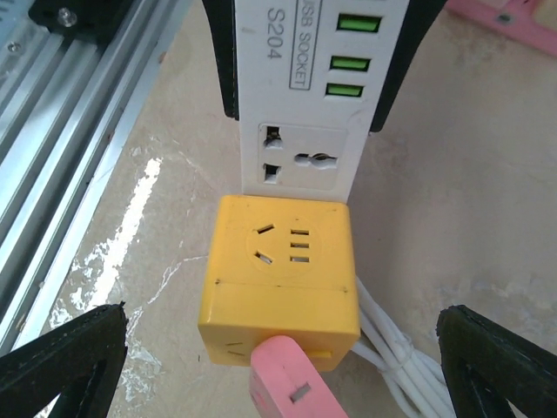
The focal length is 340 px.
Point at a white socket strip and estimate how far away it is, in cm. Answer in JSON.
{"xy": [302, 134], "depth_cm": 12.9}
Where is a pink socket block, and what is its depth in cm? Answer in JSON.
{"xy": [287, 387], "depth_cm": 10.5}
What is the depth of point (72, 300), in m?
0.230
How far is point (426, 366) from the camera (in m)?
0.215
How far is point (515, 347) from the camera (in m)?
0.069
